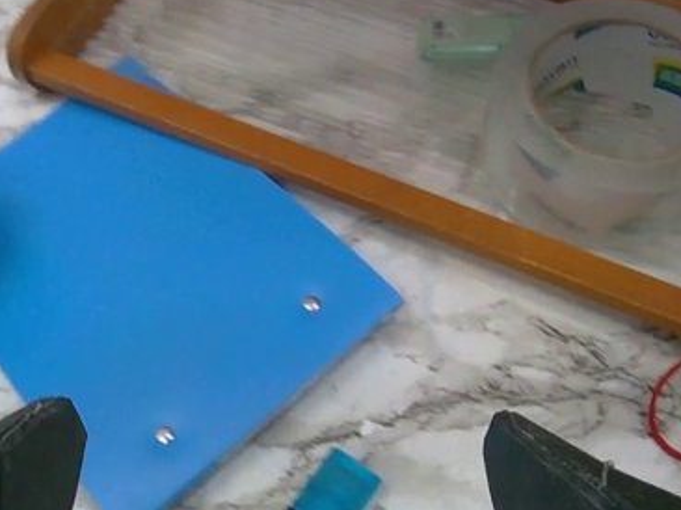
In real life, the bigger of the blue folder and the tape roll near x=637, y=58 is the blue folder.
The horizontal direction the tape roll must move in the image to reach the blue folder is left.
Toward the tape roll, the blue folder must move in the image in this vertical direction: up.
